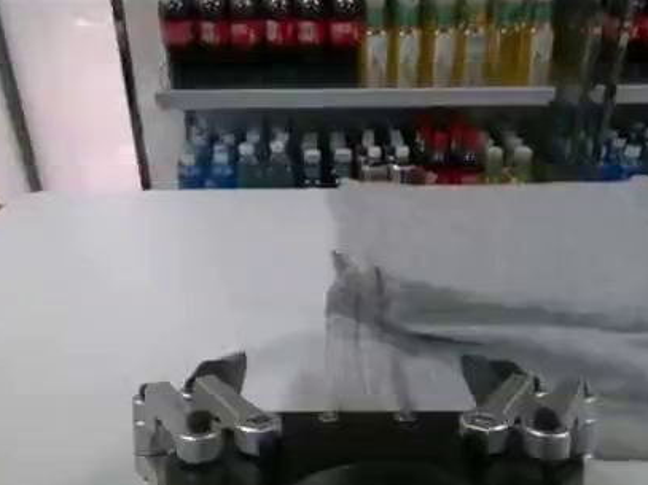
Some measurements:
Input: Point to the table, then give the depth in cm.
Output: [37, 334], 29 centimeters
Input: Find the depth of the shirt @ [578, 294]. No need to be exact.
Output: 33 centimeters
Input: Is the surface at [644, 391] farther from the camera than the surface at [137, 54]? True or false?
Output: False
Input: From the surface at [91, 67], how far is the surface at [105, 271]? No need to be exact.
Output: 163 centimeters
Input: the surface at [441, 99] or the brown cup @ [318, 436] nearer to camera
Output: Brown cup not found
